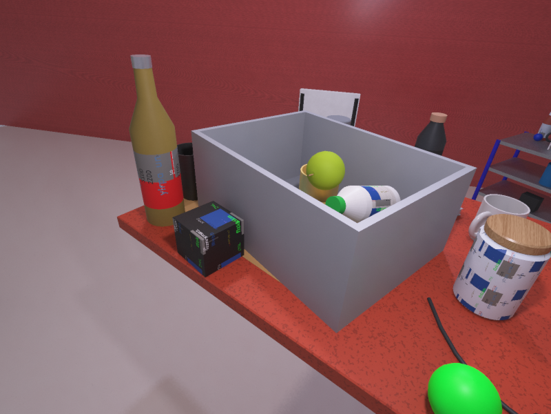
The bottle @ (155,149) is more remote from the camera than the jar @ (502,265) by 12.7 cm.
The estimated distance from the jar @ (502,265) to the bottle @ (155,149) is 54.8 cm.
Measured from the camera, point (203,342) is 144.9 cm away.
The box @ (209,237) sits 48.0 cm from the camera.
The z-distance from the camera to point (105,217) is 227.2 cm.
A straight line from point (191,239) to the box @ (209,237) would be 3.6 cm long.
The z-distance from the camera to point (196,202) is 70.7 cm.
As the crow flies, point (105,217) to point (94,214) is 9.8 cm.
